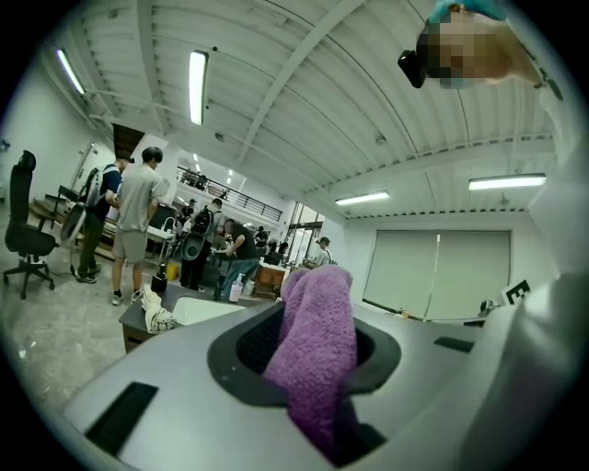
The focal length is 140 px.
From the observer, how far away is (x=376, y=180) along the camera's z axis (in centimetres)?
211.5

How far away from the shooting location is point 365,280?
3.60 m

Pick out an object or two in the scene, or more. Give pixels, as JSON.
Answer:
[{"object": "cloth", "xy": [317, 354]}]

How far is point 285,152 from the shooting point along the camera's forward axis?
7.646 feet

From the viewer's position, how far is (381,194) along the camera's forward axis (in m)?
2.10

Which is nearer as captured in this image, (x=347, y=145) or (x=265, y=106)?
(x=265, y=106)

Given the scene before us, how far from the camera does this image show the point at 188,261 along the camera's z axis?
1963 mm

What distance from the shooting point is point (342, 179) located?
2.67 m

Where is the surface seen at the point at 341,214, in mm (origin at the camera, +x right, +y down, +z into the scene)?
(1511, -640, 4503)

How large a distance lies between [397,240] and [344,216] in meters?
1.86

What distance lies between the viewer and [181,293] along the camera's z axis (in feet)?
2.09

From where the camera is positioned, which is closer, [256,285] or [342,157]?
[342,157]

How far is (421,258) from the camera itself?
2638 millimetres

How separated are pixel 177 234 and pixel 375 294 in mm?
5090

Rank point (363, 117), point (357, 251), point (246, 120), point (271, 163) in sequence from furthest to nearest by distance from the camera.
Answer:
point (357, 251)
point (271, 163)
point (246, 120)
point (363, 117)

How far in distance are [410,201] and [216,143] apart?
4.35 metres

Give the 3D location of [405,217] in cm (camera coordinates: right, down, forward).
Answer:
(284.5, -42.8, 309.0)

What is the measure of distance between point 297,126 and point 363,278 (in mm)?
3937
